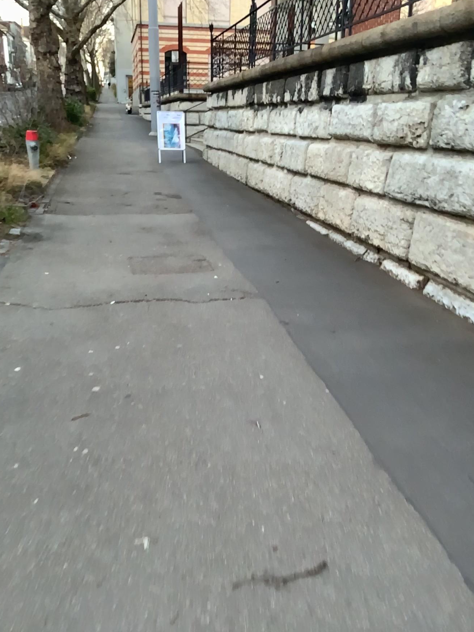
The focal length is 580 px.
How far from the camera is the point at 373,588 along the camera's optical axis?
1818 mm

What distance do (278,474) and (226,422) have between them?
0.46 meters

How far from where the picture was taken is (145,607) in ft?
5.73

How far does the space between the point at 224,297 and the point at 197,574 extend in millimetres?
2637

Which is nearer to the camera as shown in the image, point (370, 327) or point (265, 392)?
point (265, 392)

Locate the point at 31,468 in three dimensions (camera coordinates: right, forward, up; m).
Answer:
(-0.84, 2.38, -0.63)

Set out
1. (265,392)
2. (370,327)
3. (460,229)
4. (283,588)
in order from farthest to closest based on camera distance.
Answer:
(460,229), (370,327), (265,392), (283,588)

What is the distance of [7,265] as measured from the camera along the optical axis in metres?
4.87

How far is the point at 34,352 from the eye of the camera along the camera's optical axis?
3.40 metres

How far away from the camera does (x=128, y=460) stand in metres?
2.44

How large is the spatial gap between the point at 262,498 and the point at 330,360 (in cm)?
134

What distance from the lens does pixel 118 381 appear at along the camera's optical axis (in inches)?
122

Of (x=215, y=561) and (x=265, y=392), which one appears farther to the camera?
(x=265, y=392)

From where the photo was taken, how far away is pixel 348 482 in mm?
2325

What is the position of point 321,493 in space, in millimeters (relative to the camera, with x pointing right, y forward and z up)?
(331, 2262, -692)

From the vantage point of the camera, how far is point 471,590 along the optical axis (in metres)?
1.82

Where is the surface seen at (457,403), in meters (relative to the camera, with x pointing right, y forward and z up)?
(1.13, 2.95, -0.45)

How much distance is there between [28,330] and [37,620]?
7.43 ft

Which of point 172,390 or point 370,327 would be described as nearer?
point 172,390

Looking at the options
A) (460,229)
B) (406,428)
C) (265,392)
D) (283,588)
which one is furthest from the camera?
(460,229)

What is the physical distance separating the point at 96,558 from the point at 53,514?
294mm

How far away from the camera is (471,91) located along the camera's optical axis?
4.12 metres

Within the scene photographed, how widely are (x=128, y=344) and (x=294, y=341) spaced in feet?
3.38
